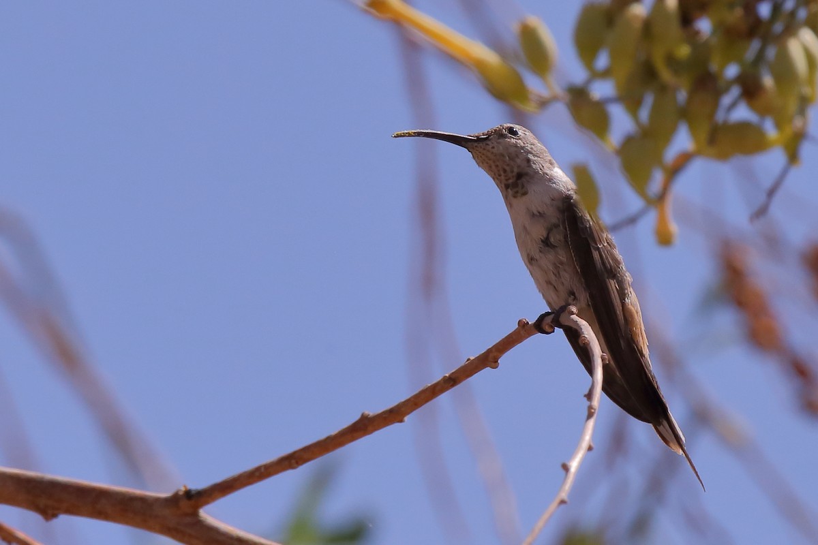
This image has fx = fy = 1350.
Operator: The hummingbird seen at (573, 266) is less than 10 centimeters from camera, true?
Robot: No
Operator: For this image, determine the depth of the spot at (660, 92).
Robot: 18.1 centimeters
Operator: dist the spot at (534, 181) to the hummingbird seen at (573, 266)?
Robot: 2.5 centimeters
